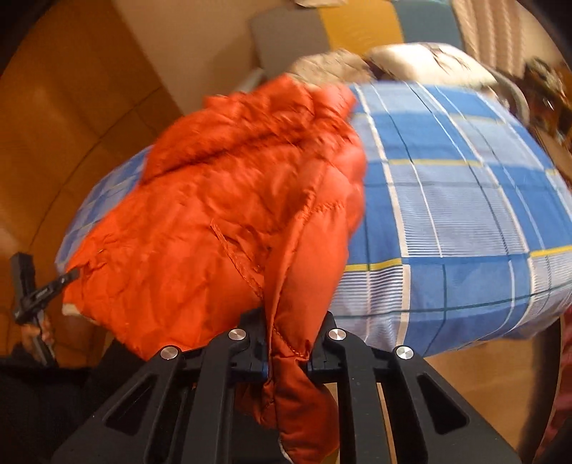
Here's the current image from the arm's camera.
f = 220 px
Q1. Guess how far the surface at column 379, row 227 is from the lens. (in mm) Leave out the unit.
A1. 221

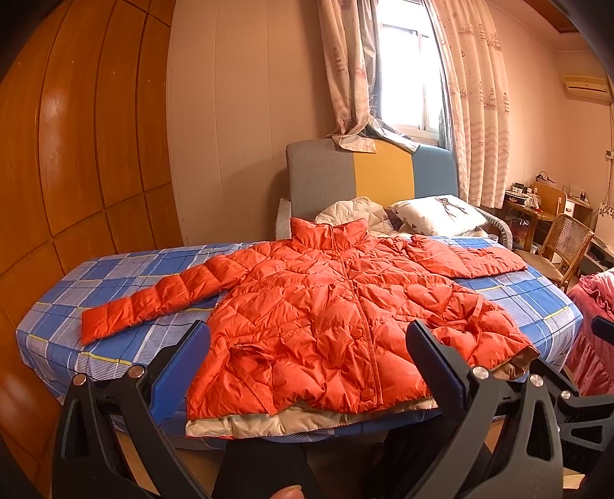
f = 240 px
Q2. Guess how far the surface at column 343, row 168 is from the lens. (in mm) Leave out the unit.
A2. 1273

